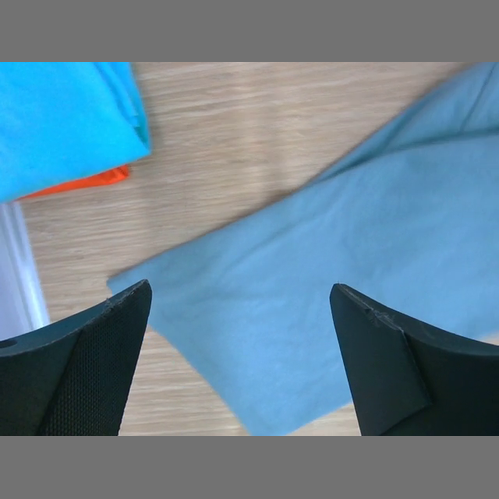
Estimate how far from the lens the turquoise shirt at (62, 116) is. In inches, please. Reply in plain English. The distance from the camera to the turquoise shirt at (62, 116) is 11.0 in.
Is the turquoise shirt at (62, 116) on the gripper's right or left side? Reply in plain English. The turquoise shirt at (62, 116) lies to the gripper's left.
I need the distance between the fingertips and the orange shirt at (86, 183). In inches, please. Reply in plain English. The gap from the gripper tips to the orange shirt at (86, 183) is around 10.5 in.
